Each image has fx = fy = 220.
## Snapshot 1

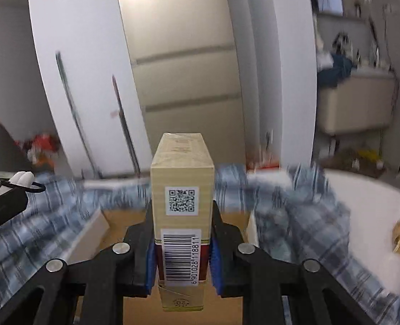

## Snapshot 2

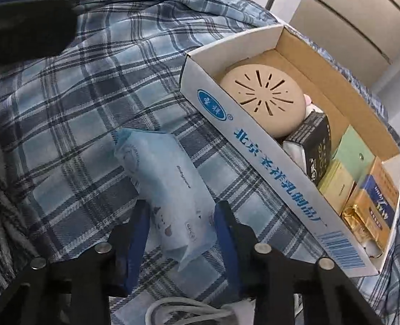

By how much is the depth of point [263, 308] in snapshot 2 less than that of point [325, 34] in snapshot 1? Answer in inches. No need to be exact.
50 inches
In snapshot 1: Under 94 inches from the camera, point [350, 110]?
Yes
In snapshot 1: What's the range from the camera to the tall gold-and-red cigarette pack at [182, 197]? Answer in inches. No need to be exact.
About 3 inches
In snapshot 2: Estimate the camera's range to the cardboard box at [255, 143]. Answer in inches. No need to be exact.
About 6 inches
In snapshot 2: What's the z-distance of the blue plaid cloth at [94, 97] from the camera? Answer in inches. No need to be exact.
About 6 inches
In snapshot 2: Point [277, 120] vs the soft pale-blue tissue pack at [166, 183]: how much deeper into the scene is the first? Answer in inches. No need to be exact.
About 2 inches
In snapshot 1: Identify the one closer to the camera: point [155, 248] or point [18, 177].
Point [155, 248]
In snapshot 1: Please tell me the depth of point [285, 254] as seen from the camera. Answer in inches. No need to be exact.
About 10 inches
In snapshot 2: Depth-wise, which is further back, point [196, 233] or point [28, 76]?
Point [28, 76]
